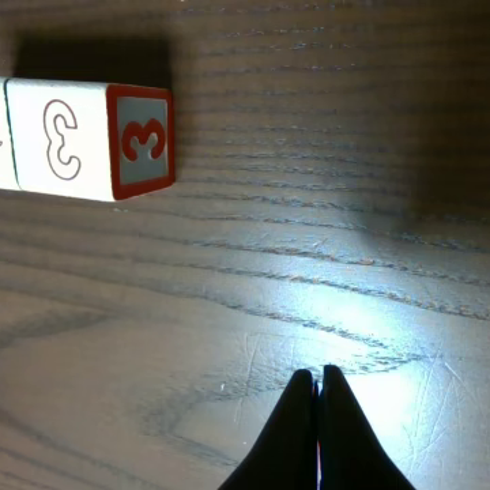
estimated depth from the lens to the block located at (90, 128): 0.11 m.
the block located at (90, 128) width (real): 0.03 m.
